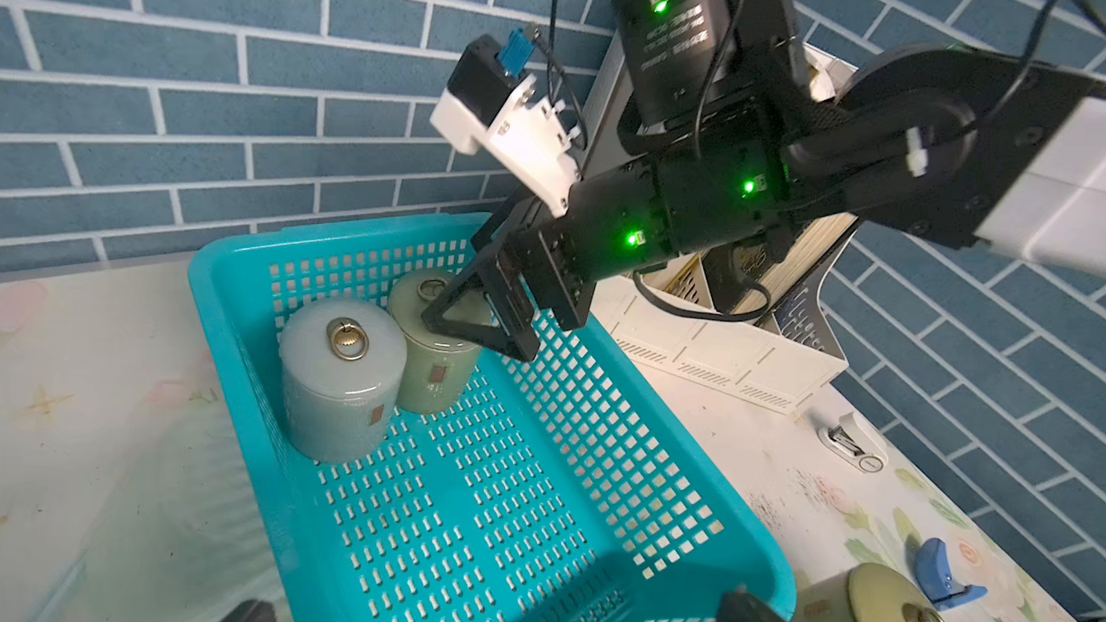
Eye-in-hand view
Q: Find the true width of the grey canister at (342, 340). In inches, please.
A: 2.7 inches
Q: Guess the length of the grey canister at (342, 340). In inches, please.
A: 4.3 inches
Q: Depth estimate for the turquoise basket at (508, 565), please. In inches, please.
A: 13.3 inches
